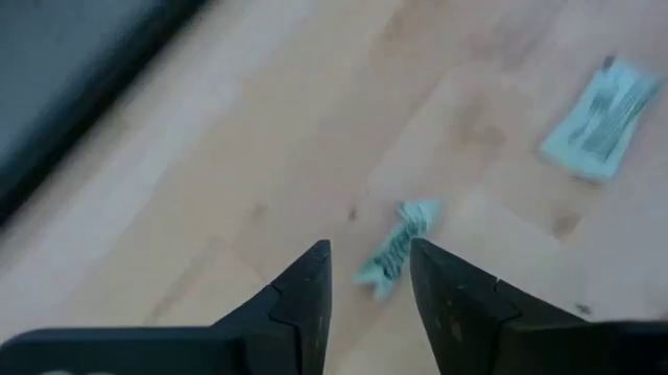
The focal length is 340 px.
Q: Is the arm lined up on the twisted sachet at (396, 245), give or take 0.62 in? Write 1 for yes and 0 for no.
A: 0
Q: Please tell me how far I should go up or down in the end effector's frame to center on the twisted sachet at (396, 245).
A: 0.9 in down
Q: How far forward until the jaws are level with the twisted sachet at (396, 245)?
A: About 1.8 in
